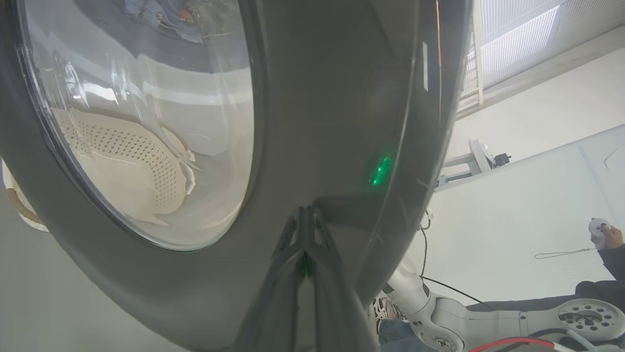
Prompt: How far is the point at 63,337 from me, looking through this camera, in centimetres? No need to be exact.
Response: I'd say 38 cm.

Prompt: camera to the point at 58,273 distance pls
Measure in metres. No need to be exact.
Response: The depth is 0.42 m.

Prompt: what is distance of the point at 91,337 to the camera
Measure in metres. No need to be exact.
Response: Looks like 0.41 m.

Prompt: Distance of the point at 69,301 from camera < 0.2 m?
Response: No.

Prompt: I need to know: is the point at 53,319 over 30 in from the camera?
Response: No.

